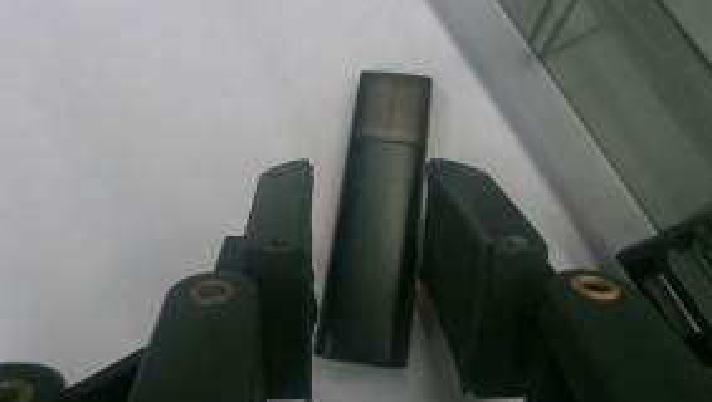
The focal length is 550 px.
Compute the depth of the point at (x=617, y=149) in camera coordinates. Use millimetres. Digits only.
112
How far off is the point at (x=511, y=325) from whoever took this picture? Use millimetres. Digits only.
76
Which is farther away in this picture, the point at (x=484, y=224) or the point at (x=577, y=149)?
point at (x=577, y=149)
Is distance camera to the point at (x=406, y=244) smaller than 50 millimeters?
no
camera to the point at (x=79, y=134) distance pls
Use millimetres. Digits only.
127
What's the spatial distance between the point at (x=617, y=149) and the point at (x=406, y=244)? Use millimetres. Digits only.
47
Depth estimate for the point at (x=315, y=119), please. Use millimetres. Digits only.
125
